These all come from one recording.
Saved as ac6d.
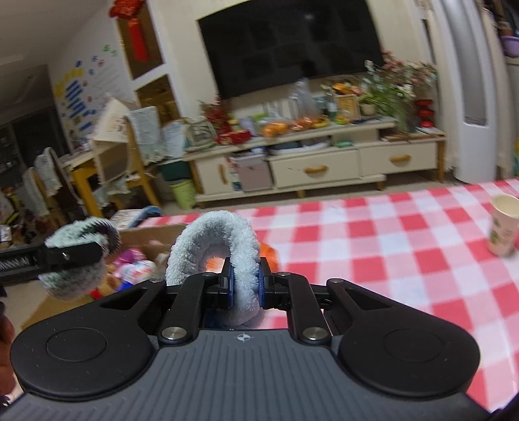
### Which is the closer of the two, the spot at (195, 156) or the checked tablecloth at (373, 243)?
The checked tablecloth at (373, 243)

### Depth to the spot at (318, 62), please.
128.1cm

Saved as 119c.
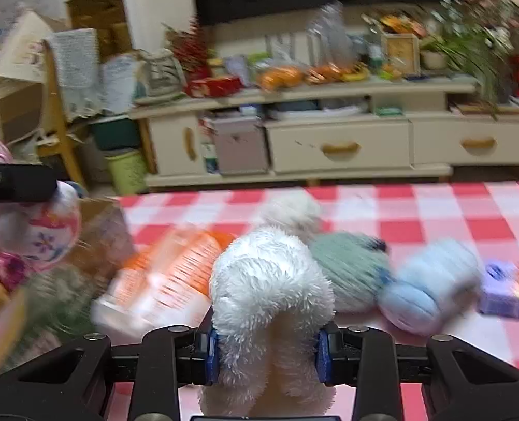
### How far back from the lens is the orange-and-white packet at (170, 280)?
27.3cm

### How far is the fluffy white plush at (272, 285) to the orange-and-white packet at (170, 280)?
18.3cm

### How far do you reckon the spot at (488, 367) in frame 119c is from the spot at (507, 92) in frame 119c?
148.9cm

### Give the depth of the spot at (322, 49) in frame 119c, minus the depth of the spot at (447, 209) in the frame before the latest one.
96.7cm

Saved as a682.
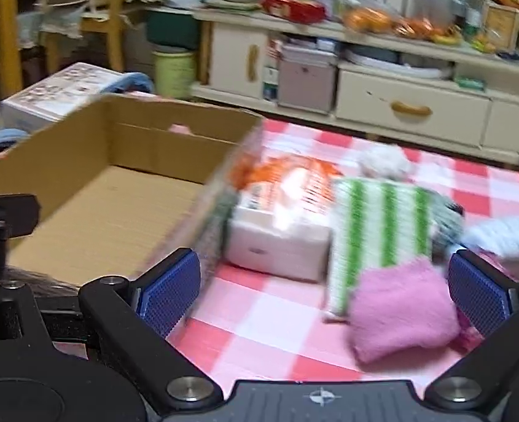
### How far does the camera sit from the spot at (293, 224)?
34.0cm

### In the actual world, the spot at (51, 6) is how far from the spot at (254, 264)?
179.0cm

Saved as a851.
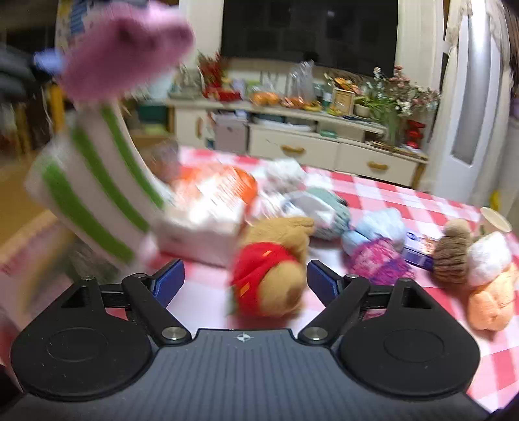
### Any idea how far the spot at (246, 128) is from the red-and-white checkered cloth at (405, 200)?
133.0cm

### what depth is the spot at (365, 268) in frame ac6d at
31.4cm

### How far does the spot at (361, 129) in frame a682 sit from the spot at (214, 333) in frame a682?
127.4cm

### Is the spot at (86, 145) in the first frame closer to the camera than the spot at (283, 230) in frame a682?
Nope

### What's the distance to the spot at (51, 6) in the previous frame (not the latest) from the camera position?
165.1cm

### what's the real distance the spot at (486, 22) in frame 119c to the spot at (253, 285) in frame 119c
153.2cm

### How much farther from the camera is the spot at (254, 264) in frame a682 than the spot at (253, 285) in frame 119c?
25.3cm

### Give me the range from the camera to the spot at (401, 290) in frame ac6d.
25.4cm

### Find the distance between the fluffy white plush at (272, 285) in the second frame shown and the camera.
10.6cm

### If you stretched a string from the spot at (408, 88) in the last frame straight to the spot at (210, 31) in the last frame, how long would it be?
157.2cm

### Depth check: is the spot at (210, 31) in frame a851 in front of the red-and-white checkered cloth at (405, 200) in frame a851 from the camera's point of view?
Nope

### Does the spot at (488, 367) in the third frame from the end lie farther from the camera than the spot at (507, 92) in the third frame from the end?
Nope

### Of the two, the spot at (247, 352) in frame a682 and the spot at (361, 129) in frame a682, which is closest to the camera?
The spot at (247, 352) in frame a682

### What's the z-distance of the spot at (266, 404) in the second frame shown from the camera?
11.7cm

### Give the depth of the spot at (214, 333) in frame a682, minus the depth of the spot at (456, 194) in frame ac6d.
-7.0cm

